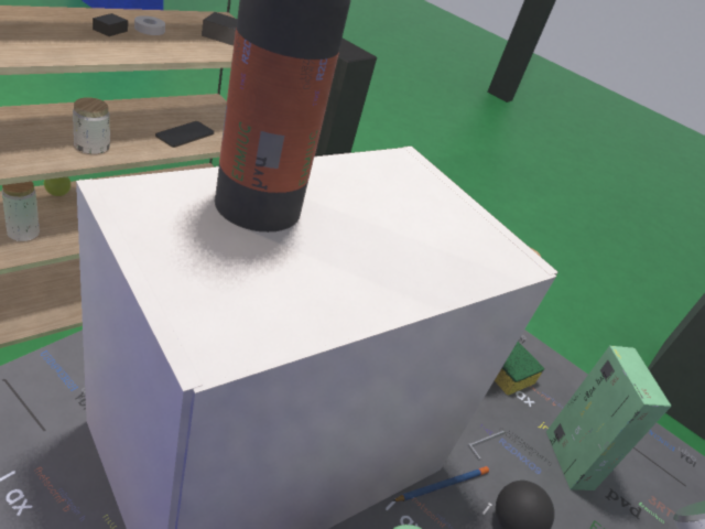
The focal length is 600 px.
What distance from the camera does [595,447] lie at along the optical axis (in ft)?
2.436

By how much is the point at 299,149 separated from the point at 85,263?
0.222m

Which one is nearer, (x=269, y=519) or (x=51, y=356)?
(x=269, y=519)

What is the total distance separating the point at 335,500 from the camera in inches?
24.23

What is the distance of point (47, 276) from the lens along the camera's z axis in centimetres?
172.1

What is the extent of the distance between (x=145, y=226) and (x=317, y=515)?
0.346 m

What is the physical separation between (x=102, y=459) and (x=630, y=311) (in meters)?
2.181

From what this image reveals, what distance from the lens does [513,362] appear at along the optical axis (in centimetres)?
89.1

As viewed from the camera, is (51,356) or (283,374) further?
(51,356)

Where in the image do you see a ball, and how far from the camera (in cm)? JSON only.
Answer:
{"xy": [524, 506], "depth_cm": 67.2}

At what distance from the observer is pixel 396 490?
0.709m

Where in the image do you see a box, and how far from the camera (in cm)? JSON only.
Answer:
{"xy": [606, 418], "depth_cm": 72.9}

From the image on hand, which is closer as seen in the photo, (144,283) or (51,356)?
(144,283)

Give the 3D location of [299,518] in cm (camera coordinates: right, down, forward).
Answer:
(-5.3, 25.1, 59.0)

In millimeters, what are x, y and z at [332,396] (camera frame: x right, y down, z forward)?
(-16, 102, 462)

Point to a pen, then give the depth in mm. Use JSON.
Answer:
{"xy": [442, 484], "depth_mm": 730}

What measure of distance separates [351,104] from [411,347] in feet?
5.539

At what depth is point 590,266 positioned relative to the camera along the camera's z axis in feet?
8.331

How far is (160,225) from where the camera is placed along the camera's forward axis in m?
0.473

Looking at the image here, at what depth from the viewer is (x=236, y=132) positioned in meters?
0.453
